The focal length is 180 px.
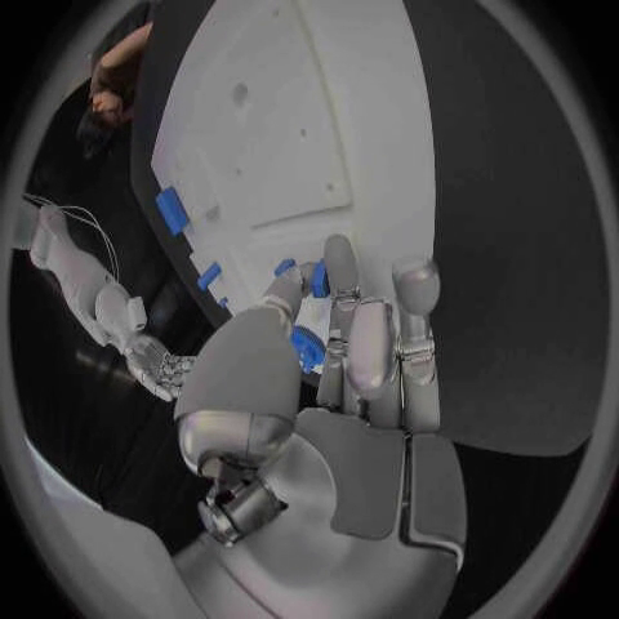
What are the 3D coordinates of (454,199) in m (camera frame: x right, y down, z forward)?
(0.085, -0.053, 0.077)

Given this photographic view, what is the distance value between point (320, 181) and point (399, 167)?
0.05m

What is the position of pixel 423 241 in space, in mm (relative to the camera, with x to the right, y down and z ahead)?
(75, -37, 102)

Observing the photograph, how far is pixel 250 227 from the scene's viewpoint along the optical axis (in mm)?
175

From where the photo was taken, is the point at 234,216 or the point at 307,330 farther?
the point at 307,330

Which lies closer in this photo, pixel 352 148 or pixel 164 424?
pixel 352 148

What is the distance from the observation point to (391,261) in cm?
12.2

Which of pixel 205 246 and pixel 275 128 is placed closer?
pixel 275 128

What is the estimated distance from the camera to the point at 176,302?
110.3 centimetres

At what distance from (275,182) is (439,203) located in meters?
0.12

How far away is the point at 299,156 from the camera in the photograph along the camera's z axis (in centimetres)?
10.0

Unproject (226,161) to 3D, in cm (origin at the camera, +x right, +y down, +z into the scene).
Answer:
(-8.0, -11.2, 13.3)

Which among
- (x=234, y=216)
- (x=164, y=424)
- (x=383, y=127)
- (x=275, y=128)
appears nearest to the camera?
(x=383, y=127)

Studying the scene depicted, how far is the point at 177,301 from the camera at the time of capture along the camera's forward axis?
1.11 metres

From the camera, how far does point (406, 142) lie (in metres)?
0.07

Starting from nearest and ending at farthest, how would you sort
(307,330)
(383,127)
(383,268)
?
(383,127)
(383,268)
(307,330)

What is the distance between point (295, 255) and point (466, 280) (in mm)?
141

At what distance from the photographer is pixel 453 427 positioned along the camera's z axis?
210 millimetres

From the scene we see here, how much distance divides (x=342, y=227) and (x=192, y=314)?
1.47 m

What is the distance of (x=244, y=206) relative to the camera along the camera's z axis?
0.15 meters

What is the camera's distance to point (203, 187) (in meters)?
0.16

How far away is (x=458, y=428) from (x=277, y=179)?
36.3 centimetres

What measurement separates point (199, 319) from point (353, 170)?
150.5 cm
